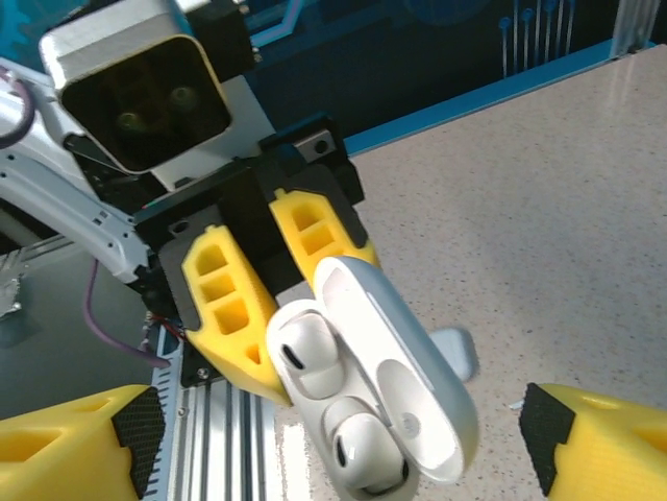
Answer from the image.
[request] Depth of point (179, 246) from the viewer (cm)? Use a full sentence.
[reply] The estimated depth of point (179, 246) from the camera is 14.7cm.
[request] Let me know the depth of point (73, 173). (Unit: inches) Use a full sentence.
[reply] Point (73, 173) has a depth from the camera of 11.2in.
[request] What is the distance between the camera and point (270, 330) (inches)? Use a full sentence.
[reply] Seen from the camera, point (270, 330) lies at a depth of 4.6in.
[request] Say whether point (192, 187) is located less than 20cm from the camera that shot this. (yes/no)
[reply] Yes.
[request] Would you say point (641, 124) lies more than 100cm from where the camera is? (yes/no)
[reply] No.
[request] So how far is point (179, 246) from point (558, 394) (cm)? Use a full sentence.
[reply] Point (179, 246) and point (558, 394) are 12.4cm apart.
